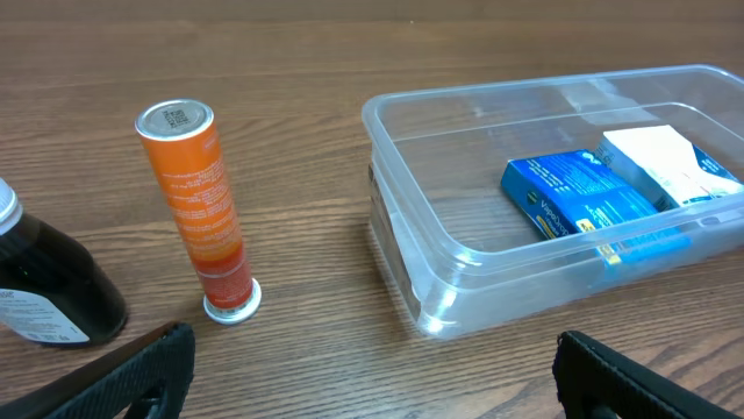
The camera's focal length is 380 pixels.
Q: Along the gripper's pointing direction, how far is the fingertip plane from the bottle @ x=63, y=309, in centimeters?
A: about 7 cm
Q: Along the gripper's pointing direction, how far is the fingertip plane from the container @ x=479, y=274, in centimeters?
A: about 7 cm
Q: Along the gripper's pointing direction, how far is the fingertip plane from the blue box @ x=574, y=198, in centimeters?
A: about 19 cm
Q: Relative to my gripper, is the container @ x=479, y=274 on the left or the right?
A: right
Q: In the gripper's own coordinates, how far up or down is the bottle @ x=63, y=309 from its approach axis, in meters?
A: down: 0.05 m
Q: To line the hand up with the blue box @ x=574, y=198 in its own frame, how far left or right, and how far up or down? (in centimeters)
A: right: 15 cm / down: 4 cm
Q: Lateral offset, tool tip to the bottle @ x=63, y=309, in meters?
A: left: 0.15 m
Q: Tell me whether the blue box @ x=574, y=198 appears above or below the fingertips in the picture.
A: above
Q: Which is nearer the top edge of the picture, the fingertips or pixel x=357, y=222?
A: pixel x=357, y=222
